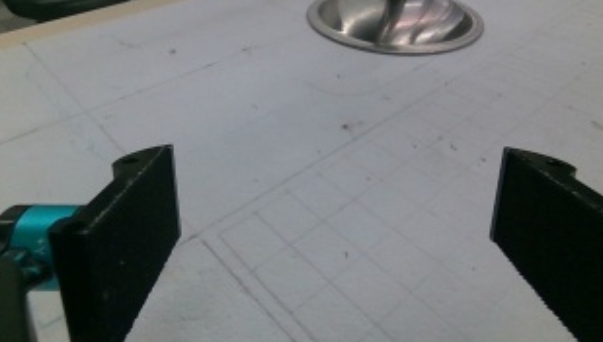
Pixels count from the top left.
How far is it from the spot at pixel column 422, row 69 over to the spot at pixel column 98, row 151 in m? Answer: 0.214 meters
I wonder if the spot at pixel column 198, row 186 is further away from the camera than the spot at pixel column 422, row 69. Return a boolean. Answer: false
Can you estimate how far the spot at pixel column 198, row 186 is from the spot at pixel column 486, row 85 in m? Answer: 0.200 meters
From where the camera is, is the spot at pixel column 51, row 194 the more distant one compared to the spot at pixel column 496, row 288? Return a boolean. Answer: true
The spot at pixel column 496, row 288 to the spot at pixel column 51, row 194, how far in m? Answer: 0.198 meters
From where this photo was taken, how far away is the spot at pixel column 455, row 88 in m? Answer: 0.275 meters
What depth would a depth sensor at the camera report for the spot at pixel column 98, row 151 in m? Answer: 0.222 meters
